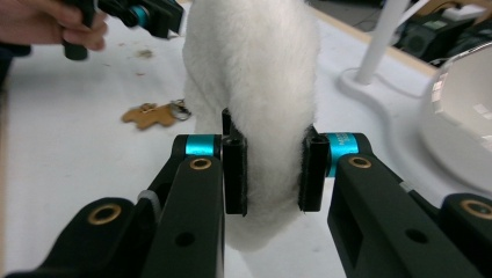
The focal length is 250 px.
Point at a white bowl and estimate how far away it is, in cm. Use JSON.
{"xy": [465, 133], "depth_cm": 18.1}
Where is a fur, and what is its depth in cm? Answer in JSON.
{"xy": [252, 43], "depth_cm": 9.2}
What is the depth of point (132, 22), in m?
0.21
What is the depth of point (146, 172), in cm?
22.9
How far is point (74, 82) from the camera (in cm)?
31.6
